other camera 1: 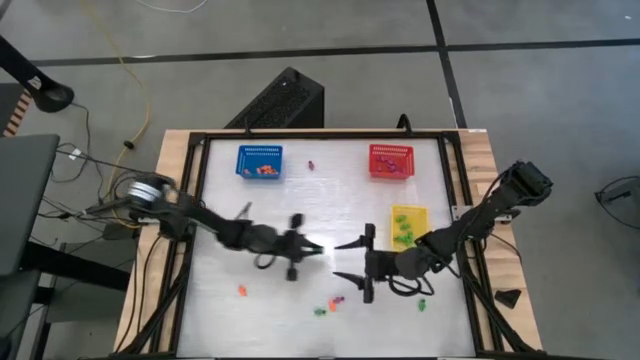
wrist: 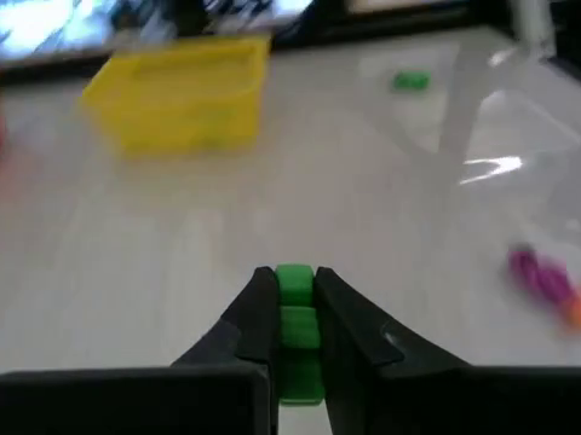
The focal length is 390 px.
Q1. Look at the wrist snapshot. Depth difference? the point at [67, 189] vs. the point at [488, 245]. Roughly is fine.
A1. 7 cm behind.

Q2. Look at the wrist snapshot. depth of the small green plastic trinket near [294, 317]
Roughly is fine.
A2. It's 9 cm away.

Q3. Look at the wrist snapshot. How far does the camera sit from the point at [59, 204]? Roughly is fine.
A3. Maybe 29 cm.

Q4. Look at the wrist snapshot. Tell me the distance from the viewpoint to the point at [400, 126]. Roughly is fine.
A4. The camera is 35 cm from the point at [400, 126].

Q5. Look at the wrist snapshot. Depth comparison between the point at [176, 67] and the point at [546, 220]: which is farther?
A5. The point at [176, 67] is deeper.

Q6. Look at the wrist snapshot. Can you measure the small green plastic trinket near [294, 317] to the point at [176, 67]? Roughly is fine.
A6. Roughly 36 cm in a straight line.

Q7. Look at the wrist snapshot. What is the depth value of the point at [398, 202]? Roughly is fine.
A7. It's 27 cm away.

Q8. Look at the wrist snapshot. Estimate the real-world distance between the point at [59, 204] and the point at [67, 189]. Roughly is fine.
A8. It comes to 2 cm.

